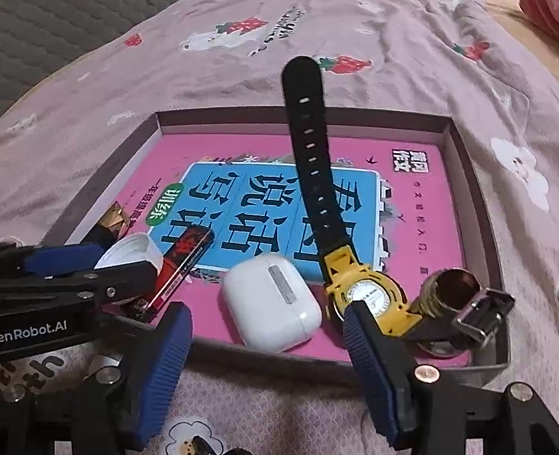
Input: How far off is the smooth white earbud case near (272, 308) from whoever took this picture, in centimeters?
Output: The smooth white earbud case near (272, 308) sits about 17.0 cm away.
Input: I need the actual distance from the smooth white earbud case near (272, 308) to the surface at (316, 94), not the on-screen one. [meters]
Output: It comes to 0.105 m.
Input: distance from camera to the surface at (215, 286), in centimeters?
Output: The surface at (215, 286) sits about 20.7 cm away.
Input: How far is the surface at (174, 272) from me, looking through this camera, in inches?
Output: Roughly 8.1 in from the viewpoint.
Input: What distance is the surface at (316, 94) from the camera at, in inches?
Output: The surface at (316, 94) sits about 5.1 in away.
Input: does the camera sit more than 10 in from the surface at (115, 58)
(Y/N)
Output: Y
